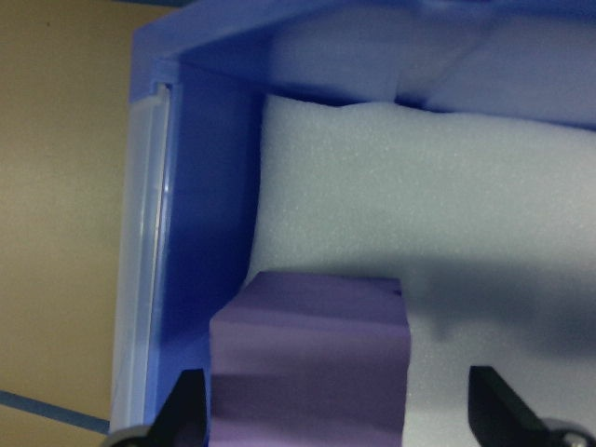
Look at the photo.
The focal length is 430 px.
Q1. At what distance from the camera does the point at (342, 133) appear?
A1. Approximately 17.3 cm.

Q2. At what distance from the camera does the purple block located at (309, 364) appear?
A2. Approximately 12.5 cm.

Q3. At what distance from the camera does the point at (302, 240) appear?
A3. Approximately 18.5 cm.

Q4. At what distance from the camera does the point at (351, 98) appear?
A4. Approximately 16.1 cm.

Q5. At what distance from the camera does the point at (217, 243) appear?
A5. Approximately 17.0 cm.

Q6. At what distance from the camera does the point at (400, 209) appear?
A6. Approximately 17.6 cm.

